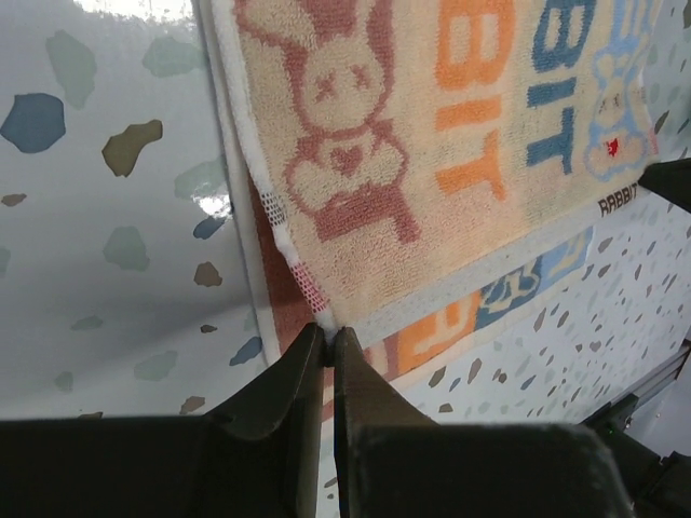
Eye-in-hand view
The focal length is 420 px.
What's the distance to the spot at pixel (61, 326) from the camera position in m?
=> 0.126
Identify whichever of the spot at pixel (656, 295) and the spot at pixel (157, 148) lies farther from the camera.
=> spot at pixel (656, 295)
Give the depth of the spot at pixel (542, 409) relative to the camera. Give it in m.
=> 0.398
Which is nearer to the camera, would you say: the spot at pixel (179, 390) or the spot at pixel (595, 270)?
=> spot at pixel (179, 390)
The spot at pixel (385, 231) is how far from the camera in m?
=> 0.173
